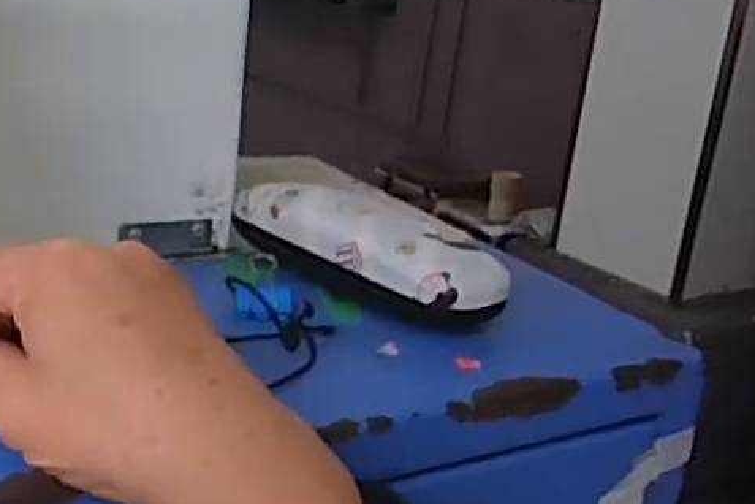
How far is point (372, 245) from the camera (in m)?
0.474
